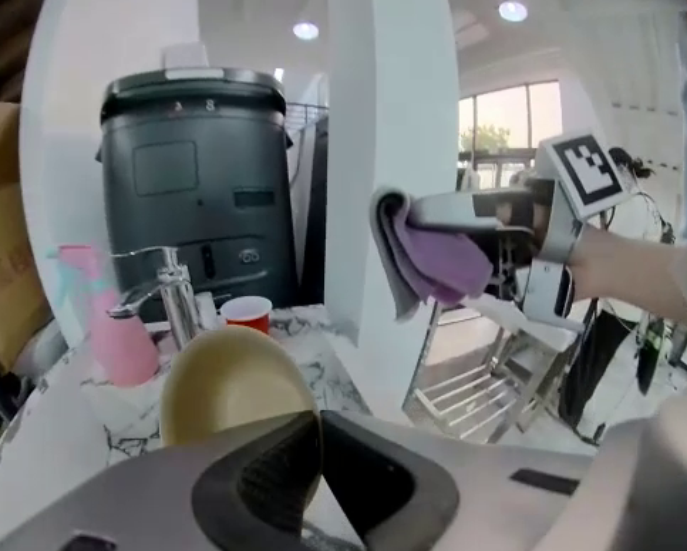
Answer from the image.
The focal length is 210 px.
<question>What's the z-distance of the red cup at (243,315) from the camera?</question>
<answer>26.1 cm</answer>
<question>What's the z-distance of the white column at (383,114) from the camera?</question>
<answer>33.3 cm</answer>
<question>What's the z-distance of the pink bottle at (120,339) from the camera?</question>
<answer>17.8 cm</answer>
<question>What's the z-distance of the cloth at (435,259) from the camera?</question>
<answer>17.5 cm</answer>
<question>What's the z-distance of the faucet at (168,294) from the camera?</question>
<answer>21.0 cm</answer>
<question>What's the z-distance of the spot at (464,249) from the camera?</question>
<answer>16.8 cm</answer>
